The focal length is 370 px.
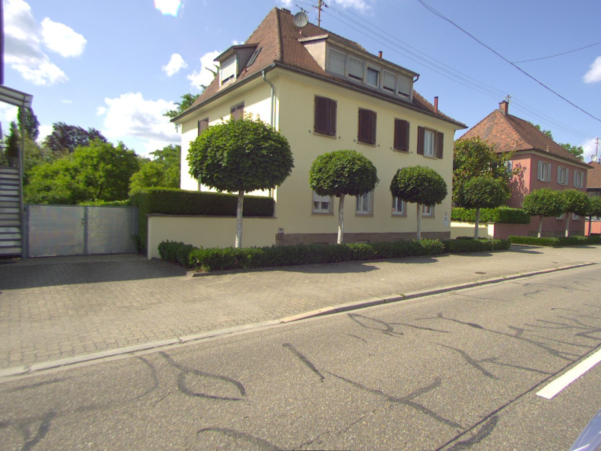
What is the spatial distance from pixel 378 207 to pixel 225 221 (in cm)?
777

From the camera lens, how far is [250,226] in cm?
1349

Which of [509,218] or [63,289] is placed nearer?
[63,289]

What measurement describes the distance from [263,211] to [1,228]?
25.8ft

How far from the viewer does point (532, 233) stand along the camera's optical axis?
90.1 feet

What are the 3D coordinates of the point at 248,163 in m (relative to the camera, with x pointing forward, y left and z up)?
(9.46, 1.30, 1.51)

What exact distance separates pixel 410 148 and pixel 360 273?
11055 millimetres

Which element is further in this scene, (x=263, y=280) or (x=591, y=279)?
(x=591, y=279)

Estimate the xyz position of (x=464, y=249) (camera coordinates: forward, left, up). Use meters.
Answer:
(15.84, -7.09, -0.99)

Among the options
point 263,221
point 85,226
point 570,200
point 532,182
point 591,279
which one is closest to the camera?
point 591,279

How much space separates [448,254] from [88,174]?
25.4m

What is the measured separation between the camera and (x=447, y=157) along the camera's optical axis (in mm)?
20654

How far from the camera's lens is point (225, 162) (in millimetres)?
9412

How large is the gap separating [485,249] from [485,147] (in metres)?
13.6

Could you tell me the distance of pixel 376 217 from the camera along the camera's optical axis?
17.4 meters

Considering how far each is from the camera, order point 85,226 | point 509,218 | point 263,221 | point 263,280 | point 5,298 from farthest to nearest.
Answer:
1. point 509,218
2. point 263,221
3. point 85,226
4. point 263,280
5. point 5,298

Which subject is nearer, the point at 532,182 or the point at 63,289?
the point at 63,289

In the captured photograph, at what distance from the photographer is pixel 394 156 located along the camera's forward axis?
18.0 meters

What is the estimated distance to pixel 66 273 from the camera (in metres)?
8.57

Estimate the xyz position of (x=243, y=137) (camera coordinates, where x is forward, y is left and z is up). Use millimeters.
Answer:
(9616, 1452, 2170)

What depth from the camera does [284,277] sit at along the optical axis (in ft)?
28.6

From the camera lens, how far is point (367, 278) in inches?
357

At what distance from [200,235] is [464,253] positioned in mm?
10841
